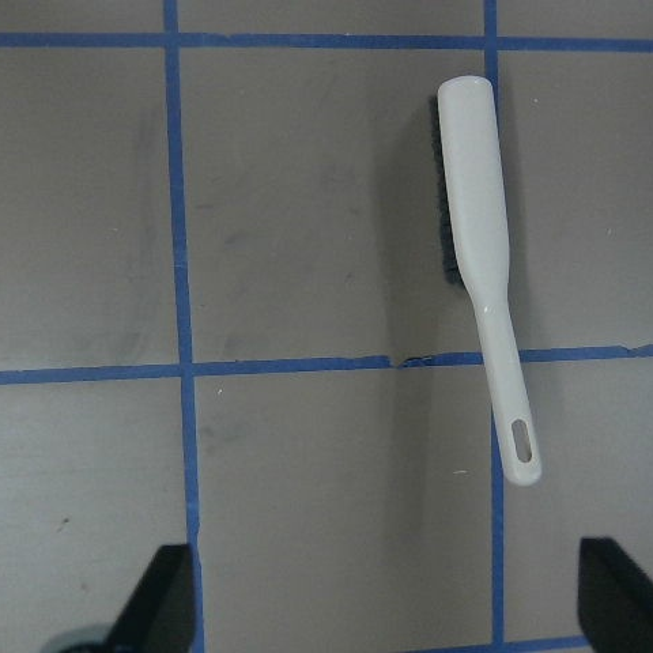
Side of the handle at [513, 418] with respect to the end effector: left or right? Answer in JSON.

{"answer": "right"}

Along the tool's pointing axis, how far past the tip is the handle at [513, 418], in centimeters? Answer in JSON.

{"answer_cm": 25.3}

